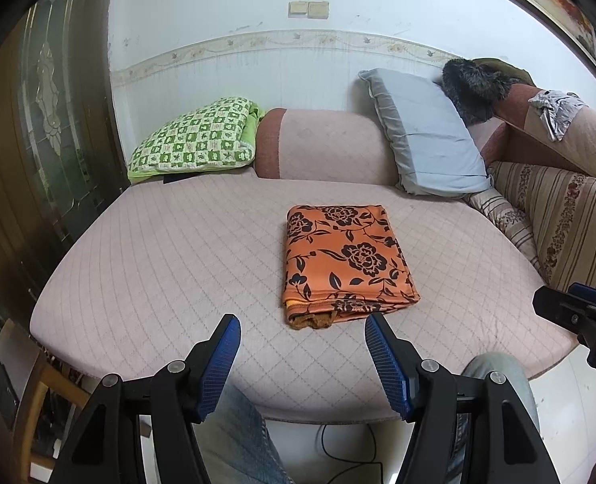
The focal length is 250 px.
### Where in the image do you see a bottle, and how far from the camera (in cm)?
Bottle not visible.

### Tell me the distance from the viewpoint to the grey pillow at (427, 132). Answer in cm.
73.6 centimeters.

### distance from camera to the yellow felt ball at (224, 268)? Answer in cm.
Yellow felt ball not visible.

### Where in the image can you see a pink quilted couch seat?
(171, 268)

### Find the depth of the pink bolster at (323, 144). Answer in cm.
85.8 centimeters.

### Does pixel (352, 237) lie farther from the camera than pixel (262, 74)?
No.

